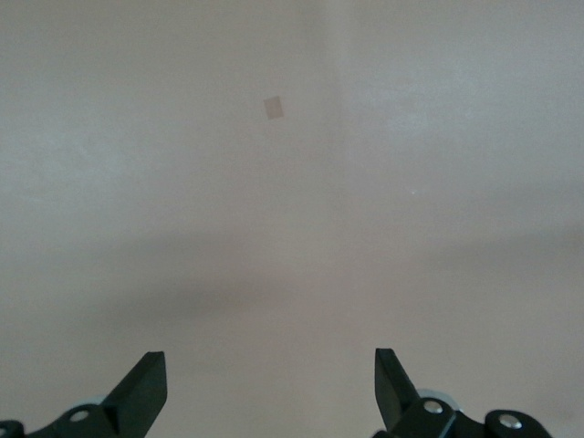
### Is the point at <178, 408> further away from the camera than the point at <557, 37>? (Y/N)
Y

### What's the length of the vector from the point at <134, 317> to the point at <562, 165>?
71.2 centimeters

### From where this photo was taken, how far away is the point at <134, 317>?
57.1 centimeters

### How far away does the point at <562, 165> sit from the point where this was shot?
53.5 centimeters

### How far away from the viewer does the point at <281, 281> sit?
56.4 centimeters

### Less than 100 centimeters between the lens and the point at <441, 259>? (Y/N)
Y

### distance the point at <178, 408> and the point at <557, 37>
82.5 centimeters

